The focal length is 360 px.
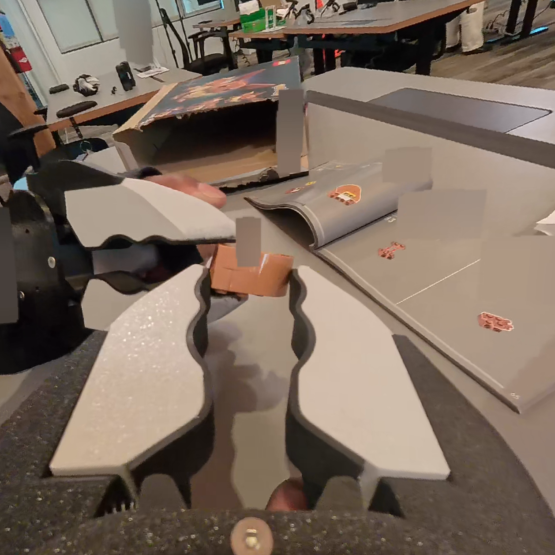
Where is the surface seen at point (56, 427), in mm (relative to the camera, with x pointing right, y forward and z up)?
(-43, 64, -29)

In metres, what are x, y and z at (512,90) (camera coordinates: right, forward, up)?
(0.332, 0.554, 0.265)

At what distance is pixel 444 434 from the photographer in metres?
0.070

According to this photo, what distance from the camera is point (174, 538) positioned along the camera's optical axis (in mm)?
47

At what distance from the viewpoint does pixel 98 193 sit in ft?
0.501

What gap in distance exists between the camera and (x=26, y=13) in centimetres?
480.3

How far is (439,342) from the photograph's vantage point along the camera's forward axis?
0.229 meters

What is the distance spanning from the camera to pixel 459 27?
13.687 ft

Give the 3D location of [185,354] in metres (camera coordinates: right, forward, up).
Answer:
(-0.023, 0.084, -0.019)

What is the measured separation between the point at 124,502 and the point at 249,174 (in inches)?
15.96

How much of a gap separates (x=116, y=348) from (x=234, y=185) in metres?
0.379

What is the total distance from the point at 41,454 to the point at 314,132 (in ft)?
1.907

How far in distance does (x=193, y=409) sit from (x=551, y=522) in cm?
6.3

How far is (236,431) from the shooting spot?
0.203 metres

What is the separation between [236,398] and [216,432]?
0.025m

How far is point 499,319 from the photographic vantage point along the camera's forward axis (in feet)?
0.777

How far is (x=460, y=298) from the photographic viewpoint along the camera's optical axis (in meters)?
0.256
